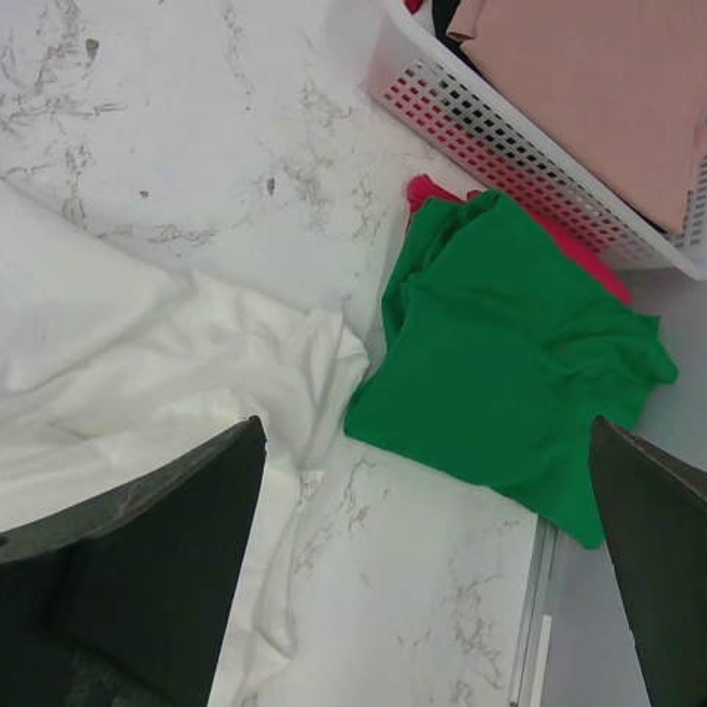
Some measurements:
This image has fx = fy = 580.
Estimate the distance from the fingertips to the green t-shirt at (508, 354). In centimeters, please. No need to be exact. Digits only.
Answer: 25
